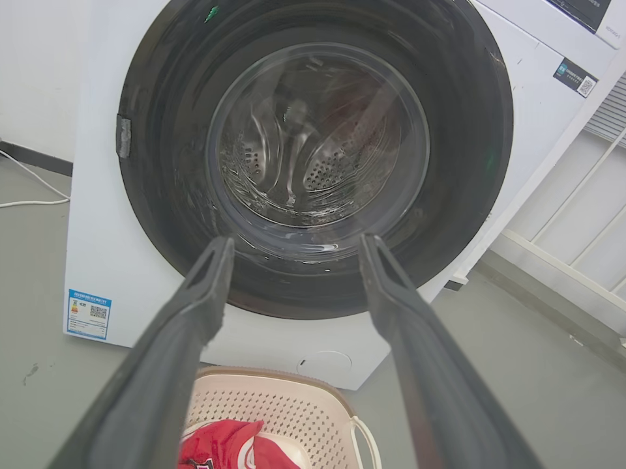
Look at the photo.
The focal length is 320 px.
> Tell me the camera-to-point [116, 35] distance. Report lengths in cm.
33.0
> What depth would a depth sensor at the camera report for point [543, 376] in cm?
113.7
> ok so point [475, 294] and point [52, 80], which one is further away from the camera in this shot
point [475, 294]
